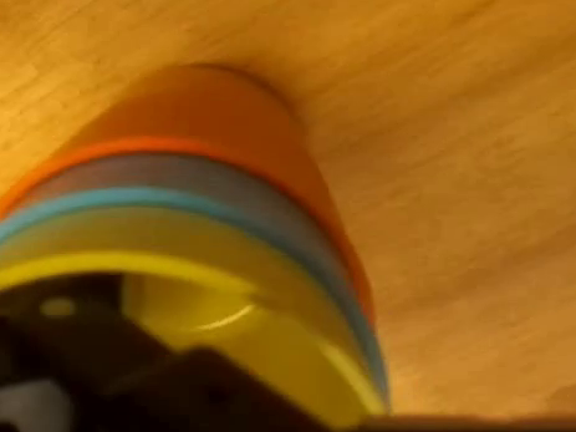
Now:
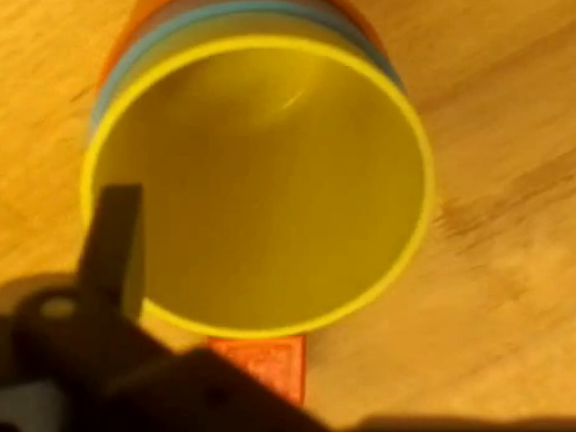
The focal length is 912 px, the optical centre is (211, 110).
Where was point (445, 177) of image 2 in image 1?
[458, 388]
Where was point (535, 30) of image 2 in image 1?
[574, 212]
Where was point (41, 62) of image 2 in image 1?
out of view
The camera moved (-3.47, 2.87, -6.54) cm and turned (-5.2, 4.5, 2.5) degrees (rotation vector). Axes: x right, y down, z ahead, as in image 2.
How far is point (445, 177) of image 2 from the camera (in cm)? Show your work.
Same point in image 1: (458, 388)
Lens distortion: small
Without the rotation = (458, 388) rotated by (5.2, -4.5, -2.5) degrees = (388, 287)
Shift in y = 287 − 177 = 110 px
Pixels from centre = 287 − 110 = 177 px
Depth = (focal length × move down − pixels from centre × move ahead) ÷ shift = (912 × 2.87 − 177 × (-6.54)) ÷ 110 = (2617.44 − (-1157.58)) ÷ 110 = 3775.02 ÷ 110 = 34.3 cm
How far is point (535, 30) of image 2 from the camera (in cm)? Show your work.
Same point in image 1: (574, 212)
Lens distortion: small
Without the rotation = (574, 212) rotated by (5.2, -4.5, -2.5) degrees = (494, 113)
Shift in y = 113 − 30 = 83 px
Pixels from centre = 113 − 110 = 3 px
Depth = (focal length × move down − pixels from centre × move ahead) ÷ shift = (912 × 2.87 − 3 × (-6.54)) ÷ 83 = (2617.44 − (-19.62)) ÷ 83 = 2637.06 ÷ 83 = 31.8 cm
